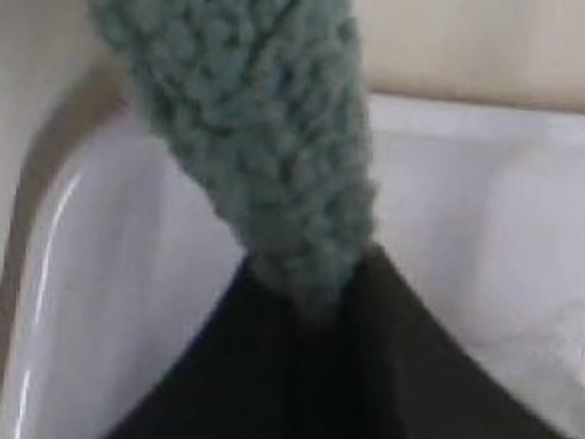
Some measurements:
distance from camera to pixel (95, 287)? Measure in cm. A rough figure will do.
around 19 cm
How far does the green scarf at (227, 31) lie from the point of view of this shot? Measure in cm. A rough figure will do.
around 9 cm
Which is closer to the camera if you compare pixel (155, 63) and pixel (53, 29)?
pixel (155, 63)
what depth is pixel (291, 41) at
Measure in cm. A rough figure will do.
around 10 cm
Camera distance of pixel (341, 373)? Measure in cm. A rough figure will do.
around 11 cm
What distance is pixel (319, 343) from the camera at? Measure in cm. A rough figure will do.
around 11 cm
